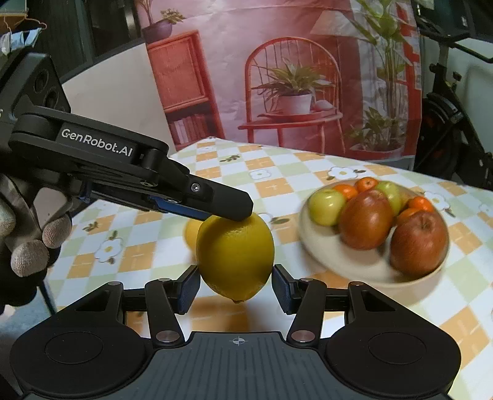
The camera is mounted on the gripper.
Using a depth slice that isolates whichever of the yellow lemon at (187, 232) and the large lemon at (235, 253) is nearer, would the slice exclude the large lemon at (235, 253)? -> No
If the only one of the yellow lemon at (187, 232) and the large lemon at (235, 253) left unmoved is the one nearest the lens, is the yellow lemon at (187, 232) left unmoved? -> No
Would turning the camera to the right make the fruit plate at (370, 267) drift toward the edge of the frame? -> No
